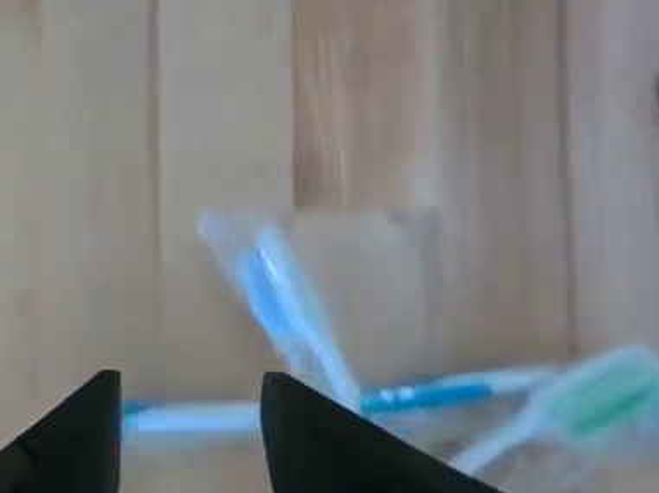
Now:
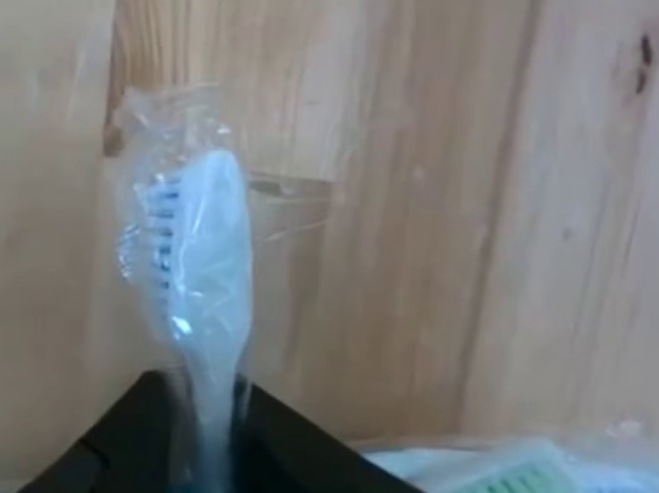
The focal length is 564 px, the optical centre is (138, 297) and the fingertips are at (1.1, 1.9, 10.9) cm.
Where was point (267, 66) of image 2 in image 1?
[386, 151]
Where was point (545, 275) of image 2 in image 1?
[622, 250]
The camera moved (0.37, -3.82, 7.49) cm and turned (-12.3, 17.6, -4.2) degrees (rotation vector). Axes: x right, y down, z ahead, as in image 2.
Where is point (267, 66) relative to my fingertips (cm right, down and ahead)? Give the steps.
Match in image 1: (386, 151)
Lens distortion: small
Corrected for the turn = (386, 151) rotated by (12.3, -17.6, 4.2) degrees = (223, 44)
Shift in x = 223 − 267 = -44 px
Pixels from centre = 223 − 138 = 85 px
Depth = (focal length × move right − pixels from centre × move ahead) ÷ shift = (564 × 0.37 − 85 × 7.49) ÷ (-44) = (208.68 − 636.65) ÷ (-44) = -427.97 ÷ (-44) = 9.7 cm
Right of the camera = (x − centre x) × depth ÷ focal length = (267 − 138) × 9.7 ÷ 564 = 2.2 cm
Down from the camera = (y − centre y) × depth ÷ focal length = (66 − 297) × 9.7 ÷ 564 = -4.0 cm
From the fingertips = (right, down, depth) − fingertips = (2.2, -4.0, 9.7) − (1.1, 1.9, 10.9) = (1.1, -5.9, -1.2) cm
Would closing now pinch that exact spot? no
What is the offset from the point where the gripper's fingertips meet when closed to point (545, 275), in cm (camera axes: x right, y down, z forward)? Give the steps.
Match in image 1: (622, 250)
Lens distortion: small
Corrected for the turn = (622, 250) rotated by (12.3, -17.6, 4.2) degrees = (393, 168)
Shift in x = 393 − 545 = -152 px
Pixels from centre = 393 − 138 = 255 px
Depth = (focal length × move right − pixels from centre × move ahead) ÷ shift = (564 × 0.37 − 255 × 7.49) ÷ (-152) = (208.68 − 1909.95) ÷ (-152) = -1701.27 ÷ (-152) = 11.2 cm
Right of the camera = (x − centre x) × depth ÷ focal length = (545 − 138) × 11.2 ÷ 564 = 8.1 cm
Down from the camera = (y − centre y) × depth ÷ focal length = (275 − 297) × 11.2 ÷ 564 = -0.4 cm
From the fingertips = (right, down, depth) − fingertips = (8.1, -0.4, 11.2) − (1.1, 1.9, 10.9) = (7.0, -2.3, 0.3) cm
Would closing now pinch that exact spot? no
